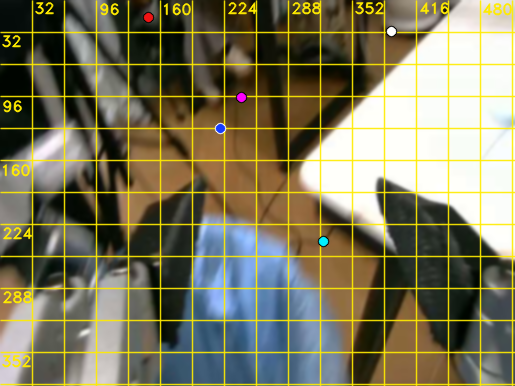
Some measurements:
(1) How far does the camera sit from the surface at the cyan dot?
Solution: 125 centimetres
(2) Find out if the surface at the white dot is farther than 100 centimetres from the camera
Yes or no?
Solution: yes
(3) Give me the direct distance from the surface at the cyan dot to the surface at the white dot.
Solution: 157 centimetres
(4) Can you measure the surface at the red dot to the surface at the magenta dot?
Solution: 74 centimetres
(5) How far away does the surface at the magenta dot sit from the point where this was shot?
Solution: 212 centimetres
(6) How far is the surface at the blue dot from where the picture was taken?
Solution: 194 centimetres
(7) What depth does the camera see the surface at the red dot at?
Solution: 197 centimetres
